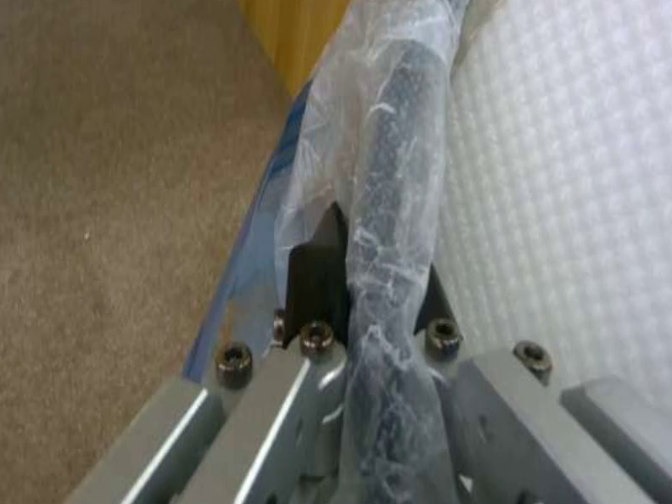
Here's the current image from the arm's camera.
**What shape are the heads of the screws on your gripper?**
They are round, like short cylinders.

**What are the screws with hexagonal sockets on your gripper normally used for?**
Fastening parts together

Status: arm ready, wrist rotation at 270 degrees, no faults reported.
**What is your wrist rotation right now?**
270 degrees

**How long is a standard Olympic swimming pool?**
A standard Olympic swimming pool is 50 metres long.

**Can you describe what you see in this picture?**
My metal gripper is around a crinkled clear plastic wrapping with something dark inside, between a brown carpet and a white textured surface.

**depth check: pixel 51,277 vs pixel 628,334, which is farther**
pixel 51,277

